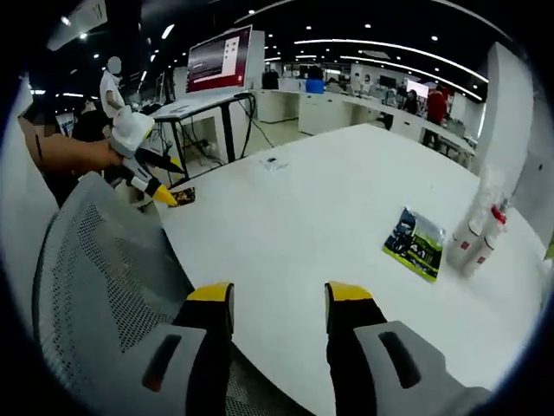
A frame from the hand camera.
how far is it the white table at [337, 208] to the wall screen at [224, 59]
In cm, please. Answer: 58.2 centimetres
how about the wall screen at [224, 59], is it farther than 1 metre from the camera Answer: No
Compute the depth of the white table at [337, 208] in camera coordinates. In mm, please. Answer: 344 millimetres
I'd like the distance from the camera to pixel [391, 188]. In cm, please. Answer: 40.3 centimetres
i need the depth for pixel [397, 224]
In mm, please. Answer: 302 millimetres
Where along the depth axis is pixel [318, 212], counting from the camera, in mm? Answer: 333 millimetres
